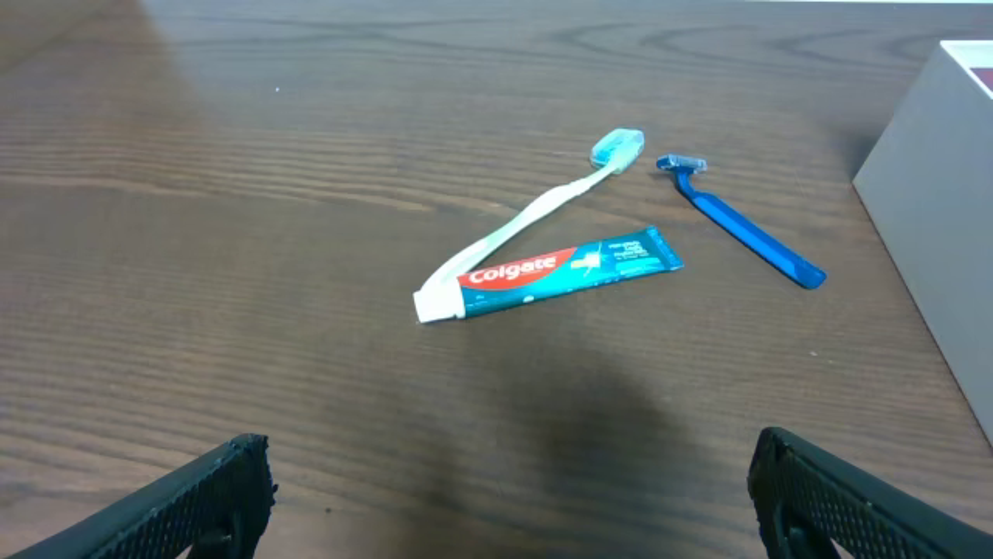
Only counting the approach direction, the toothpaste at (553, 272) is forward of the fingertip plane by 6.7in.
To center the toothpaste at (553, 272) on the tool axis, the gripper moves 1.1in right and 1.6in down.
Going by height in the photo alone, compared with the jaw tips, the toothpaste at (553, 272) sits higher.
